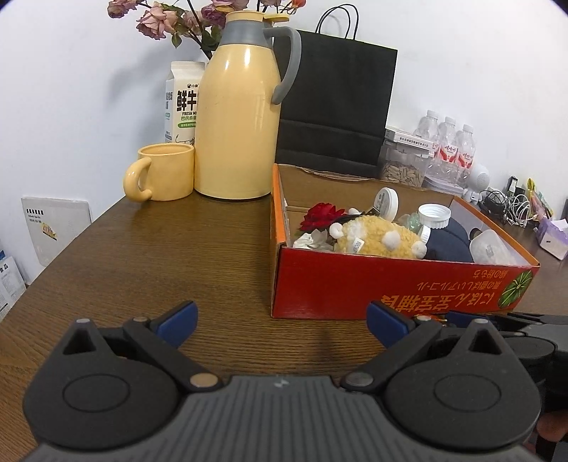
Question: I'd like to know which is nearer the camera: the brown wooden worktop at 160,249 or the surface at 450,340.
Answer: The surface at 450,340, by the look of it.

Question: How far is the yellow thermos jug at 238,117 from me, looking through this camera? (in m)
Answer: The depth is 0.351 metres.

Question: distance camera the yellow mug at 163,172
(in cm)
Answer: Its depth is about 36.1 centimetres.

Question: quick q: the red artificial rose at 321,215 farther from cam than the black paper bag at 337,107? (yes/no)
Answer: No.

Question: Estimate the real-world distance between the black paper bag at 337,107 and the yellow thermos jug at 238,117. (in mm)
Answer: Approximately 229 millimetres.

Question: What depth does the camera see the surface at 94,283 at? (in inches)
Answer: Looks like 8.2 inches.

